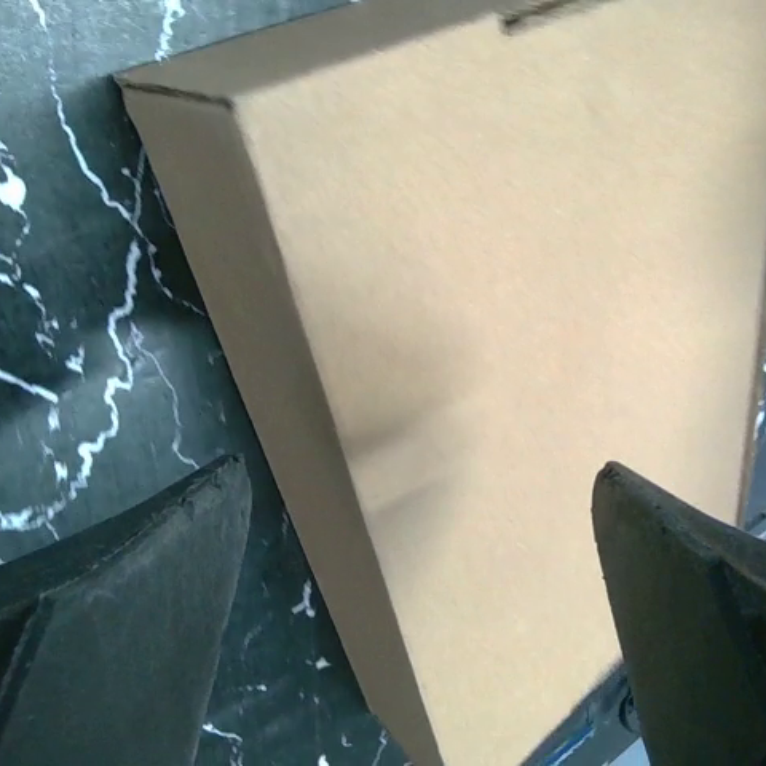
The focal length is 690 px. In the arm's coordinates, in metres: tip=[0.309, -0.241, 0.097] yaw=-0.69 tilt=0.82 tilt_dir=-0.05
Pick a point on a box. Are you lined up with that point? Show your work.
Box: pixel (473, 179)
Spot straight below the gripper: (379, 447)
Gap right in the picture ≈ 0.025 m
Gap up in the picture ≈ 0.058 m
Picture right, in the arm's axes = (cos(yaw), sin(yaw)) = (cos(-0.69), sin(-0.69)) = (0.771, -0.637)
Picture up, in the arm's axes = (-sin(yaw), cos(yaw)) = (0.637, 0.771)
Move = gap right · picture right + gap up · picture up = 0.025 · (0.771, -0.637) + 0.058 · (0.637, 0.771) = (0.056, 0.029) m
New position = tip + move = (0.309, -0.241) + (0.056, 0.029) = (0.365, -0.212) m
Length of the move = √(0.056² + 0.029²) = 0.063 m
Lined up (within 0.02 m)? 0.063 ≥ 0.02, so no
